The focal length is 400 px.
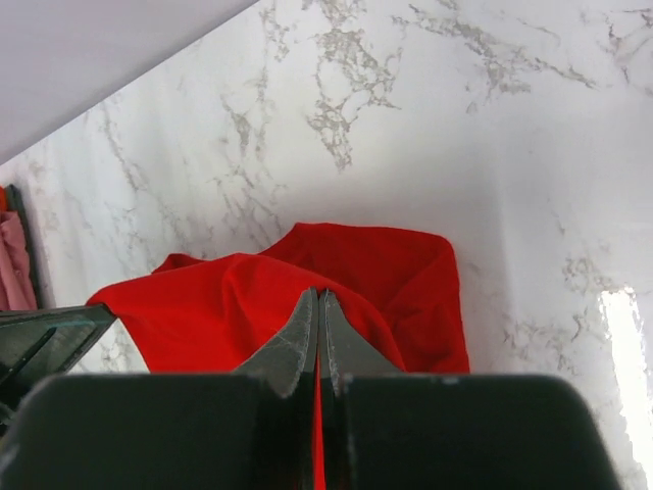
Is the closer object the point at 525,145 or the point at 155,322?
the point at 525,145

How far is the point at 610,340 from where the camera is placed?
20.2cm

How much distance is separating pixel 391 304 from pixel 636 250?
0.126 m

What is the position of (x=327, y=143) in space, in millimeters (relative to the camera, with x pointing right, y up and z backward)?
(2, 71, -276)

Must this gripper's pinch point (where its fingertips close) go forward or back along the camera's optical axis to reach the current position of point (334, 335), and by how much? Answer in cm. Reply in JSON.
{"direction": "back", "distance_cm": 4.9}

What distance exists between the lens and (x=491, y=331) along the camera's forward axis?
232 mm

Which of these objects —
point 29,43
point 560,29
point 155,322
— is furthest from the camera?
point 29,43

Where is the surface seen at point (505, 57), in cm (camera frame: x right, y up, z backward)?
(9.8, 10.2, -21.5)

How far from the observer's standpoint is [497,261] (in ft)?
0.744

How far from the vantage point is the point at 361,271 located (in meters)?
0.254

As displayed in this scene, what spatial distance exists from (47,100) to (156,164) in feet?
0.452

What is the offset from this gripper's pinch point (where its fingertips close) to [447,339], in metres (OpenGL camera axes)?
(0.073, -0.033, -0.080)

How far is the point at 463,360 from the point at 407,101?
159mm

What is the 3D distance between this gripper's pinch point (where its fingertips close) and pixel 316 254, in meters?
0.125

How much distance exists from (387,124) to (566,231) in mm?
120

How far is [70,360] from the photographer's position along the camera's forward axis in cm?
26.1

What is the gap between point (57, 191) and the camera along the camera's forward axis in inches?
18.29

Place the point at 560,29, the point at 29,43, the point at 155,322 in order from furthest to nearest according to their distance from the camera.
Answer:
the point at 29,43 → the point at 155,322 → the point at 560,29

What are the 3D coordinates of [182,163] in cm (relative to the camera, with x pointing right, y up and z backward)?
(-12.6, 7.3, -35.2)

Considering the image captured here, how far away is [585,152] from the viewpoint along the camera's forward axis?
20.1 centimetres

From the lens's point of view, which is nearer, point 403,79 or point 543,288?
point 543,288

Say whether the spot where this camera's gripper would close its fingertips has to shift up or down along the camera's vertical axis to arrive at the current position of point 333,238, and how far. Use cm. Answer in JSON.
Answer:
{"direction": "up", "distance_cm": 2.6}

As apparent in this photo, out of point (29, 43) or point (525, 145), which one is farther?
point (29, 43)

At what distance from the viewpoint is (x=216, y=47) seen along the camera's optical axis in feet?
1.044

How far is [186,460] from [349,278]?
229 mm

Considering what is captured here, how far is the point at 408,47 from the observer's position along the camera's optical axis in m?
0.241

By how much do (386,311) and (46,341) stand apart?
21.9 centimetres
